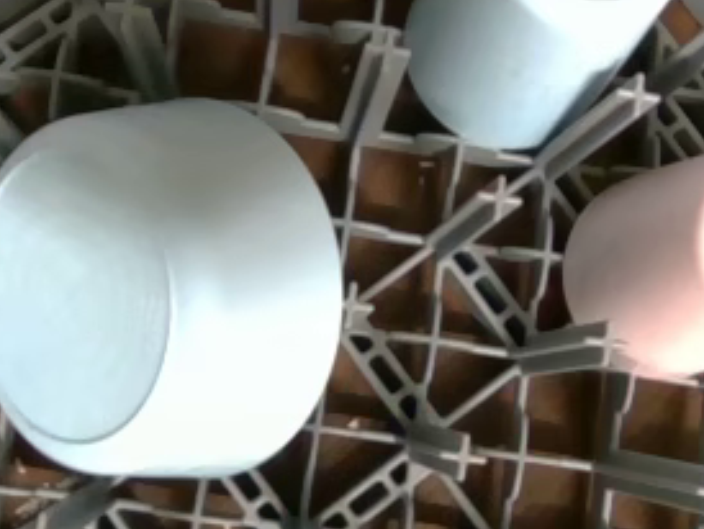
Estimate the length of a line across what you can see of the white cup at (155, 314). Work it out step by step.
Actual span ~ 10.2 cm
Edges: (155, 106), (155, 473)
Span in pixels = 473 - 106 = 367 px
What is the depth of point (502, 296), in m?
0.316
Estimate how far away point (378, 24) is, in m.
0.318
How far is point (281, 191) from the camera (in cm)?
22.5
